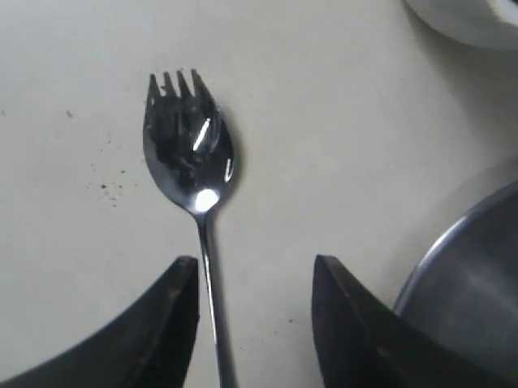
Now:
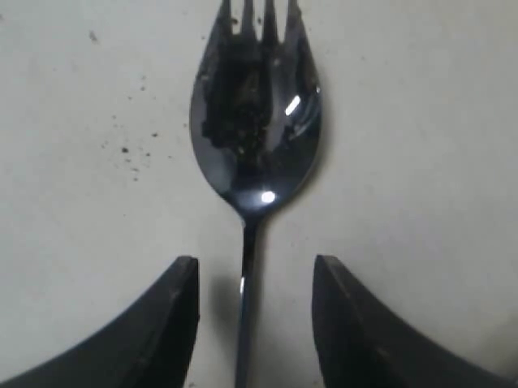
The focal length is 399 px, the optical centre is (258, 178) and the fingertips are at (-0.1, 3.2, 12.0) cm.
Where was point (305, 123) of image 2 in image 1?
[220, 143]
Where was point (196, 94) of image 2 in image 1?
[145, 138]
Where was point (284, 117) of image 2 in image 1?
[207, 141]
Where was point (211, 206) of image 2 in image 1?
[171, 214]
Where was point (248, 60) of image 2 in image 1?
[176, 110]
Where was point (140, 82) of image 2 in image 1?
[106, 138]
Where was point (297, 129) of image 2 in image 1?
[217, 149]
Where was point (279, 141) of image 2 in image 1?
[208, 158]
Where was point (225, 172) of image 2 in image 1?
[177, 188]
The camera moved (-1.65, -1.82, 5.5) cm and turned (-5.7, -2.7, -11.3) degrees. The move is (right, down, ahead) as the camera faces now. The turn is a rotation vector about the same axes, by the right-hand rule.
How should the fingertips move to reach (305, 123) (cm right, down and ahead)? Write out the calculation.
Same point in image 1: (220, 143)
Lens distortion: small
Corrected for the turn = (220, 143) rotated by (5.7, 2.7, 11.3) degrees = (250, 98)
Disparity in x = 250 - 305 = -55 px
Pixels from centre = 250 - 258 = -8 px
Depth = (focal length × move right - pixels from centre × move ahead) / disparity = (399 × (-1.65) - (-8) × 5.5) / (-55) = (-658.35 - (-44)) / (-55) = -614.35 / (-55) = 11.2 cm
Right of the camera = (x - centre x) × depth / focal length = (305 - 258) × 11.2 / 399 = 1.3 cm
Down from the camera = (y - centre y) × depth / focal length = (123 - 178) × 11.2 / 399 = -1.5 cm
From the fingertips = (right, down, depth) - fingertips = (1.3, -1.5, 11.2) - (-0.1, 3.2, 12.0) = (1.4, -4.7, -0.8) cm
Between the fingers? no
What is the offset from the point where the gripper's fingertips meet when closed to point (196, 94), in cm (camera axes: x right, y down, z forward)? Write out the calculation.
Same point in image 1: (145, 138)
Lens distortion: small
Corrected for the turn = (145, 138) rotated by (5.7, 2.7, 11.3) degrees = (177, 79)
Disparity in x = 177 - 196 = -19 px
Pixels from centre = 177 - 258 = -81 px
Depth = (focal length × move right - pixels from centre × move ahead) / disparity = (399 × (-1.65) - (-81) × 5.5) / (-19) = (-658.35 - (-445.5)) / (-19) = -212.85 / (-19) = 11.2 cm
Right of the camera = (x - centre x) × depth / focal length = (196 - 258) × 11.2 / 399 = -1.7 cm
Down from the camera = (y - centre y) × depth / focal length = (94 - 178) × 11.2 / 399 = -2.4 cm
From the fingertips = (right, down, depth) - fingertips = (-1.7, -2.4, 11.2) - (-0.1, 3.2, 12.0) = (-1.6, -5.6, -0.8) cm
Between the fingers? no
